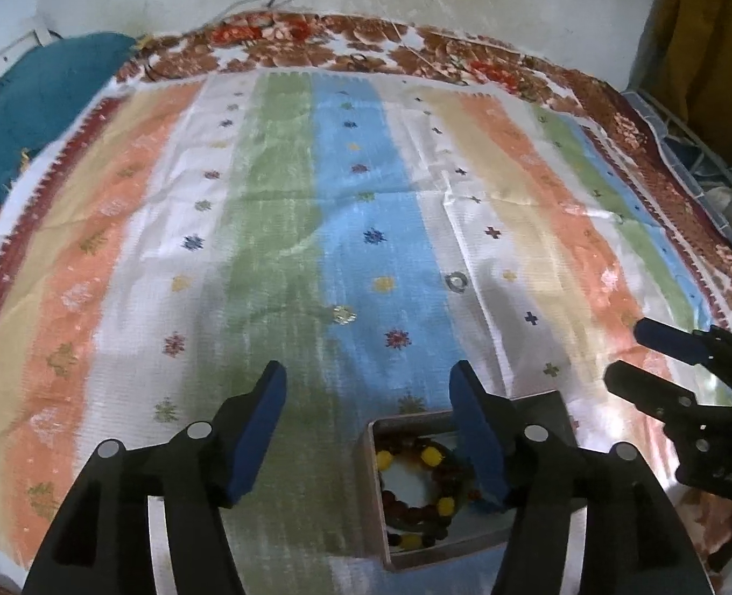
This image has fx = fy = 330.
Q1. How much distance separates the camera from the striped cloth seen at <307, 200> (inches)?
A1. 14.0

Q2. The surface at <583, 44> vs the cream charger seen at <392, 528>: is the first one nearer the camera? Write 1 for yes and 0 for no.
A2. Not in frame

Q3. Distance from the surface at <232, 32> to the surface at <567, 417> (inches)?
A3. 39.4

